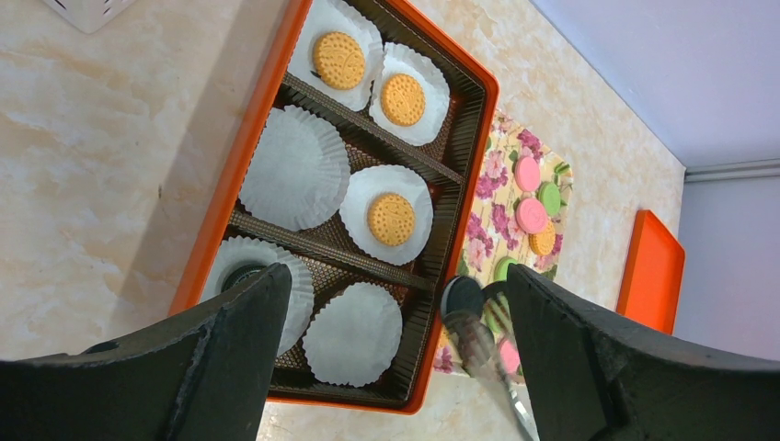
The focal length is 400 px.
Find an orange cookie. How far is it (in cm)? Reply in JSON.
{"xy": [402, 91], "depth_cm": 37.6}
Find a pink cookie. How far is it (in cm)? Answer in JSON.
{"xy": [526, 169], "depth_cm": 49.6}
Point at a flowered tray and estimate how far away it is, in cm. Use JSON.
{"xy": [497, 239], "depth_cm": 46.7}
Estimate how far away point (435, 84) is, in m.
0.390
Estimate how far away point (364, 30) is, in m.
0.347
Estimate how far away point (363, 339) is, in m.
0.351
